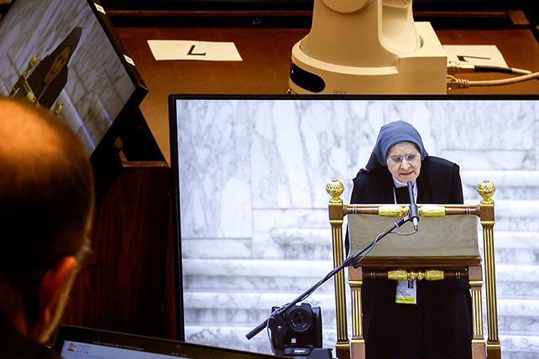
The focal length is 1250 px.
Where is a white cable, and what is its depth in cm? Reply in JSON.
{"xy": [527, 76], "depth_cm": 165.0}
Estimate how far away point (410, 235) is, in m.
1.400
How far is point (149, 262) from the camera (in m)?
1.435
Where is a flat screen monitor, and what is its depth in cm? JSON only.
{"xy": [334, 139], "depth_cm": 142.8}
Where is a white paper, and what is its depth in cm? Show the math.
Position in the image: (193, 50)
Edge pixels: (150, 49), (239, 54)
Span in pixels = √((239 - 150)² + (54 - 49)²) = 89 px
True span ≈ 12.8 cm
Depth = focal length × true span / span in pixels = 1250 × 12.8 / 89 = 179.8 cm
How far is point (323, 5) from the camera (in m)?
1.525
